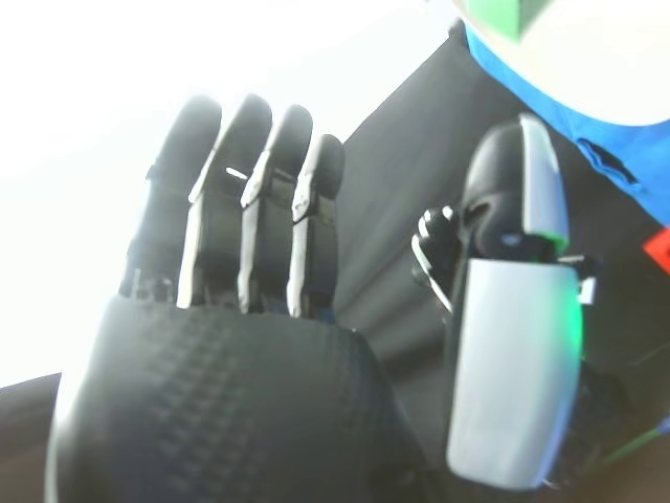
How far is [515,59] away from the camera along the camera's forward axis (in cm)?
27.8

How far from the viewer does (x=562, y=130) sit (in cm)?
37.8

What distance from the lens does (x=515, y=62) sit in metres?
0.279
